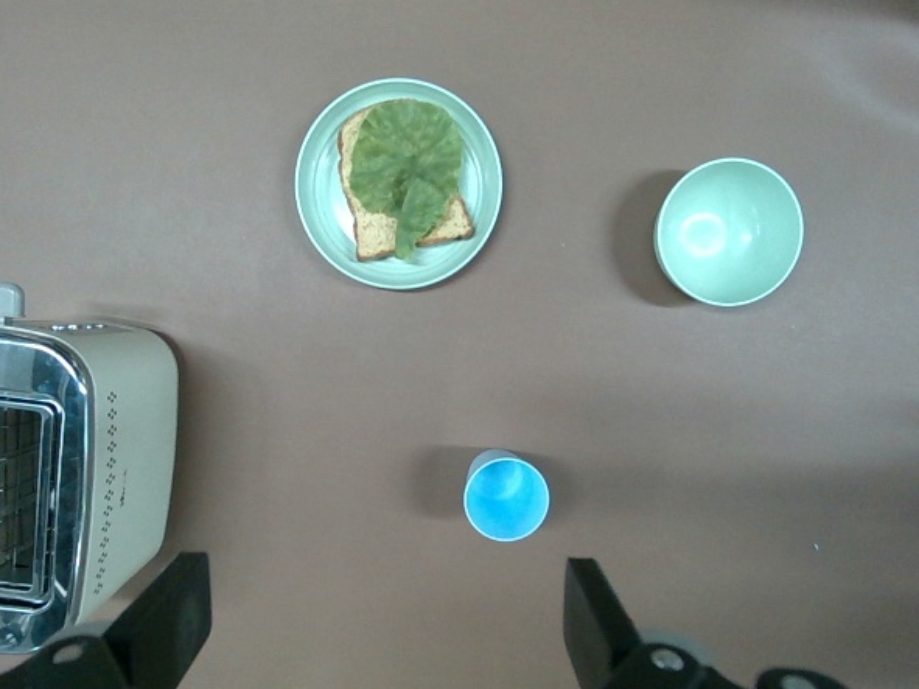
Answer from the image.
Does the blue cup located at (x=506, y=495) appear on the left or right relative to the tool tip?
Right.
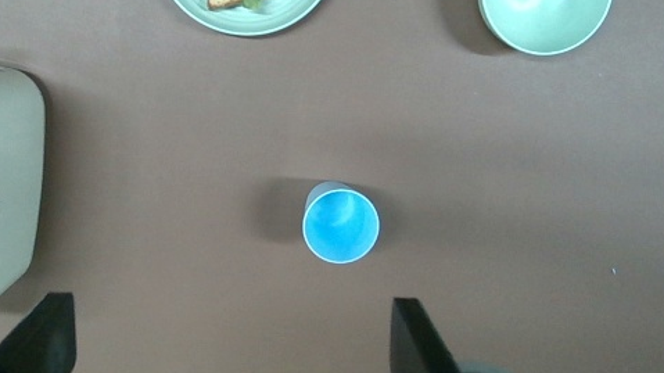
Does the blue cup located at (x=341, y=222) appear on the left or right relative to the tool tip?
Right.
